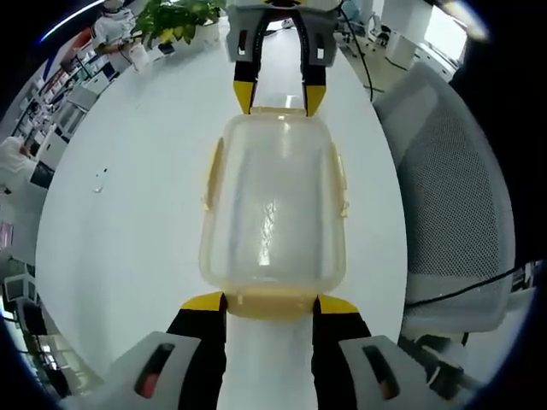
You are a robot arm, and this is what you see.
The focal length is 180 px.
What's the camera depth reading for the point at [335, 293]?
=> 195 mm
What's the camera depth reading for the point at [367, 308]?
=> 186 mm
What's the camera depth reading for the round white table at [137, 214]?
=> 238 mm
What's the camera depth reading for the point at [410, 253]?
=> 218 mm
What's the camera depth reading for the point at [388, 196]?
=> 233 mm
